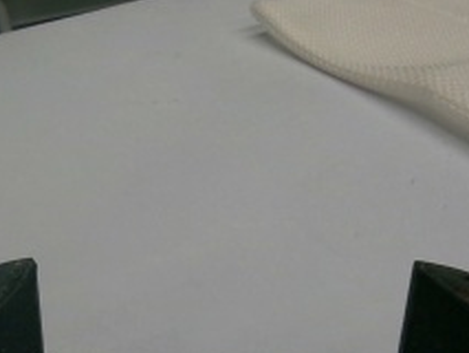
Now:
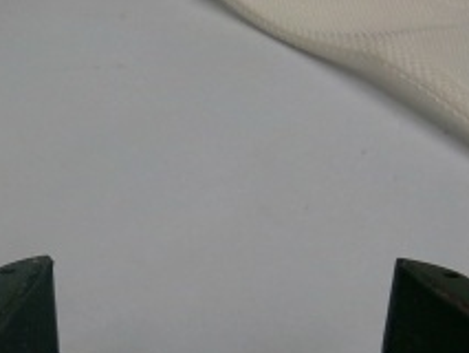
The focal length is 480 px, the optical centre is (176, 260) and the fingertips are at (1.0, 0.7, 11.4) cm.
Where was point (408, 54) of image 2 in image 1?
[457, 85]
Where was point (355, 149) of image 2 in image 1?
[404, 178]
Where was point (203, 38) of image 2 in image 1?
[253, 73]
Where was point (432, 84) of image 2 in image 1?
out of view
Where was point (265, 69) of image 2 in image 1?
[314, 102]
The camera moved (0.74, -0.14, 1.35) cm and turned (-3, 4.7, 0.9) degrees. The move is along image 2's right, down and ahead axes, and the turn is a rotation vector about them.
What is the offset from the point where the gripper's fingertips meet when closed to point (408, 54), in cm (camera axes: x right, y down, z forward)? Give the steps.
Match in image 1: (457, 85)
Lens distortion: small
With the camera's turn undone = (457, 85) rotated by (3, -4.7, -0.9) degrees = (409, 60)
Disparity in y = 60 - 54 = 6 px, too small to triangulate
Estimated depth ≈ 29.0 cm
Right of the camera ≈ 14.2 cm
Down from the camera ≈ -12.6 cm
Offset = (right, down, depth) - fingertips = (14.2, -12.6, 29.0) - (1.0, 0.7, 11.4) = (13.2, -13.3, 17.6) cm
Between the fingers? no
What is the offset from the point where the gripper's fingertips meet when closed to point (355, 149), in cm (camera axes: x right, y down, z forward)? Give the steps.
Match in image 1: (404, 178)
Lens distortion: small
With the camera's turn undone = (404, 178) rotated by (3, -4.7, -0.9) degrees = (358, 152)
Disparity in x = 358 - 355 = 3 px, too small to triangulate
Estimated depth ≈ 24.0 cm
Right of the camera = (x - centre x) × depth / focal length = (355 - 176) × 24.0 / 480 = 8.9 cm
Down from the camera = (y - centre y) × depth / focal length = (149 - 260) × 24.0 / 480 = -5.5 cm
Offset = (right, down, depth) - fingertips = (8.9, -5.5, 24.0) - (1.0, 0.7, 11.4) = (7.9, -6.2, 12.6) cm
Between the fingers? no
